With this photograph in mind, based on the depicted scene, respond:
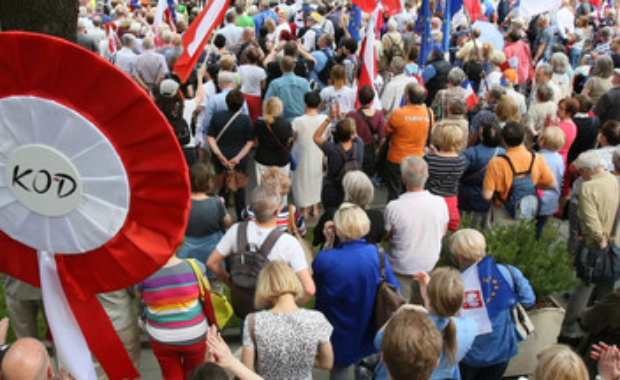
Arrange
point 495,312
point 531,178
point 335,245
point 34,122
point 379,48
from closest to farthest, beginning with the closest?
point 34,122
point 495,312
point 335,245
point 531,178
point 379,48

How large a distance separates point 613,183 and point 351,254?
2.30m

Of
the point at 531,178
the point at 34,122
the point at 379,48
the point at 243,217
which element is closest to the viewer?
the point at 34,122

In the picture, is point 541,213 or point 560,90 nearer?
point 541,213

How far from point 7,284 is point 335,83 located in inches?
165

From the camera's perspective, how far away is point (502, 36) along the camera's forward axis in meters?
10.7

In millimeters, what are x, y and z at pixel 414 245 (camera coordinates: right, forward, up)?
(743, 4390, -392)

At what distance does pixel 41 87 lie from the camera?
185 centimetres

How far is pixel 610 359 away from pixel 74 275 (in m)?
2.45

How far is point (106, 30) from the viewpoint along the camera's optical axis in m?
10.5

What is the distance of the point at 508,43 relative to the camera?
9384 mm

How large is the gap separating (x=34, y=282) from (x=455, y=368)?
209 cm

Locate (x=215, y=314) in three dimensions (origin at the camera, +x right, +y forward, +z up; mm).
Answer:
(-589, 3698, -762)

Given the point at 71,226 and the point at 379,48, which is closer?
the point at 71,226

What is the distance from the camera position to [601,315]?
3.60 meters

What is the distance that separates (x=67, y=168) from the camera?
194 centimetres

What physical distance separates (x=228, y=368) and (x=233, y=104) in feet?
12.7

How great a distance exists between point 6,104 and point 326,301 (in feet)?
7.69

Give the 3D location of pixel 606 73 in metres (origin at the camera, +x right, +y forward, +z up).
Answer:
(3.71, 7.70, 1.49)

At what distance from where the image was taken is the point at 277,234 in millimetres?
3611

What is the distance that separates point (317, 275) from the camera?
12.0 ft

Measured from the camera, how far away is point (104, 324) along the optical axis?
7.93 feet

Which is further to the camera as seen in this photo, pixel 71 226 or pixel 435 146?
pixel 435 146
